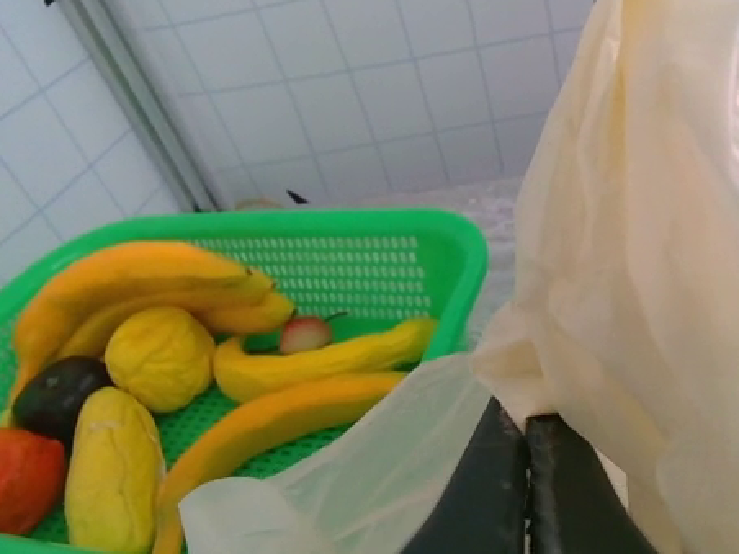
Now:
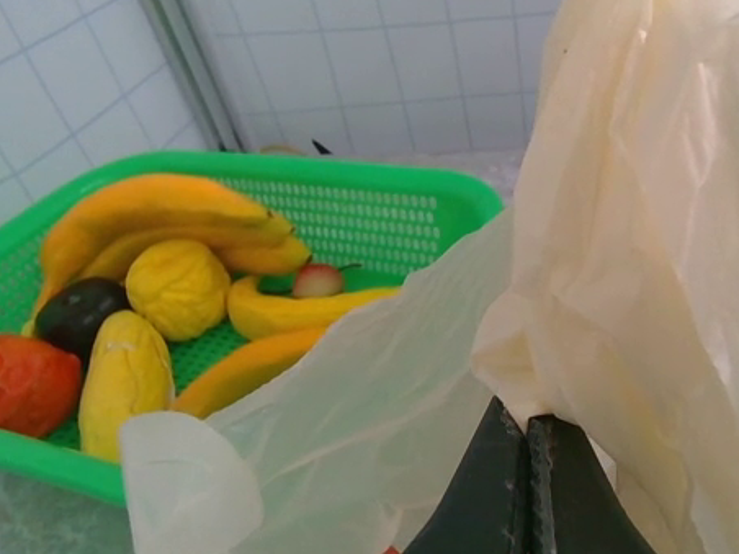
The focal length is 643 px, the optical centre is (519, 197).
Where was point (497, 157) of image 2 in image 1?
[475, 189]
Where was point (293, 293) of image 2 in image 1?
[280, 349]
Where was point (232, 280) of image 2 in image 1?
[217, 343]
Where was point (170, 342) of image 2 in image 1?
[157, 415]
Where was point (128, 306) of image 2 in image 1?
[109, 382]
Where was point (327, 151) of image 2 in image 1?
[304, 200]
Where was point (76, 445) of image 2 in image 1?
[63, 537]
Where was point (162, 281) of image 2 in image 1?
[143, 353]
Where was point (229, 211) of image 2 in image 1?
[206, 273]
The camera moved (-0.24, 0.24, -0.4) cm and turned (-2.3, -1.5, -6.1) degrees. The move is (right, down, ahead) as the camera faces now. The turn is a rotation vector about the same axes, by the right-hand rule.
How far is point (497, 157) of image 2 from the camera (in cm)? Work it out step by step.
Match in image 1: (475, 189)
Lens distortion: small
Without the rotation = (475, 189) rotated by (2.3, 1.5, 6.1) degrees = (494, 159)
Parallax in x = 494 - 497 = -3 px, too small to triangulate
Estimated depth ~ 65.8 cm
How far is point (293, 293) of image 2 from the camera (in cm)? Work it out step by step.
Match in image 1: (280, 349)
Lens distortion: small
Without the rotation = (280, 349) rotated by (2.3, 1.5, 6.1) degrees = (288, 296)
Parallax in x = 288 - 293 = -5 px, too small to triangulate
Estimated depth ~ 47.7 cm
